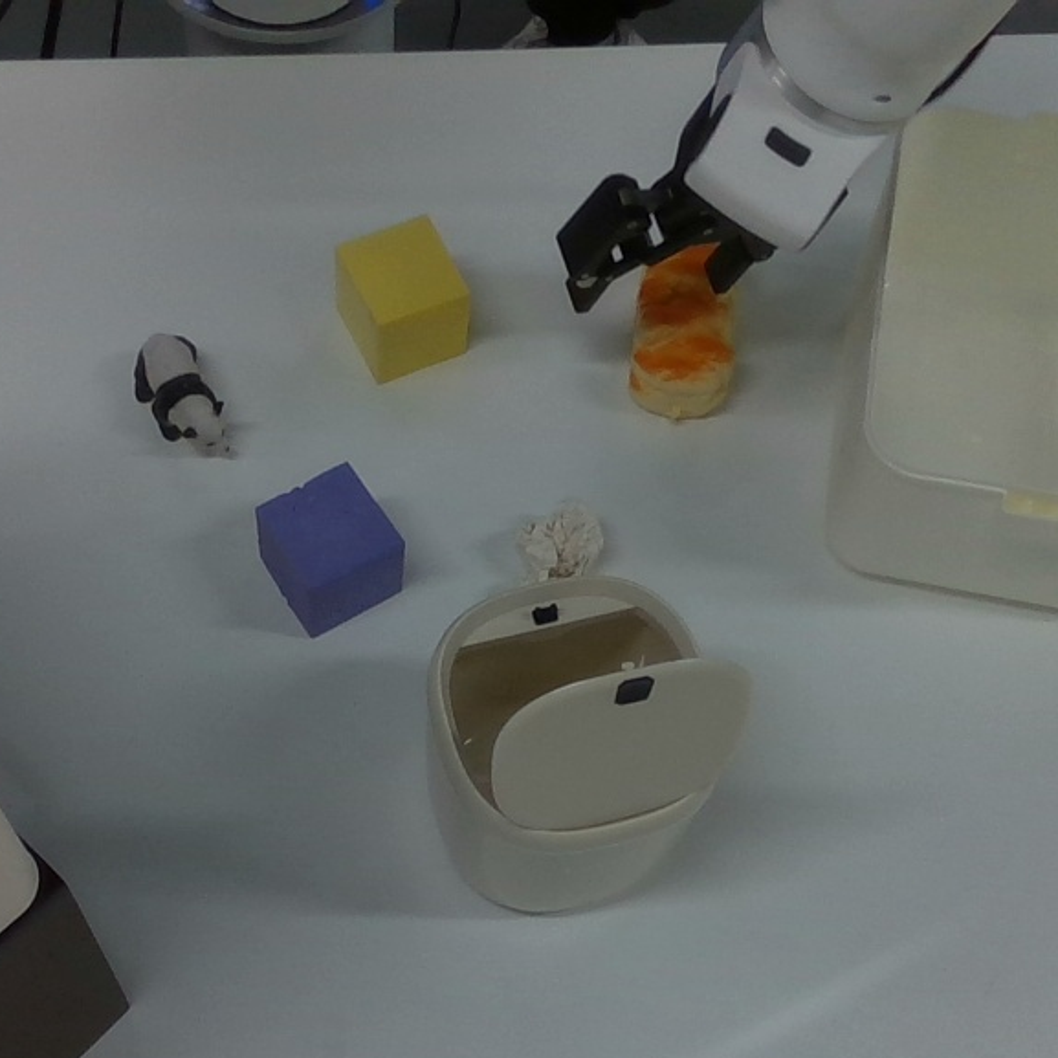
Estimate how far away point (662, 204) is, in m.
0.84
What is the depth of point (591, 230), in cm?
84.7
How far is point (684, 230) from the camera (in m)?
0.85
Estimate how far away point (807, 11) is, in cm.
71.1
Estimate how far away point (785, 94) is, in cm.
73.5
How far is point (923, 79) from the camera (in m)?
0.72
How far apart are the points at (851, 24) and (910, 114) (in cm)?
6.6
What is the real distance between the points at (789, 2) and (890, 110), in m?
0.07
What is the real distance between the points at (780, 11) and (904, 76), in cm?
6.3
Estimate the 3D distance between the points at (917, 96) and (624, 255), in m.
0.18
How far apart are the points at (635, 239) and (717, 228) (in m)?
0.04
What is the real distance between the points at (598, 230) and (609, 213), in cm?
1.2
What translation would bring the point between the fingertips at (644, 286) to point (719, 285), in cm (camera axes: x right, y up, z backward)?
4.5, 0.3, -0.8
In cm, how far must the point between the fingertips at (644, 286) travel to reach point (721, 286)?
4.7
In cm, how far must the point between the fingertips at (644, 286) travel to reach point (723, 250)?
5.0
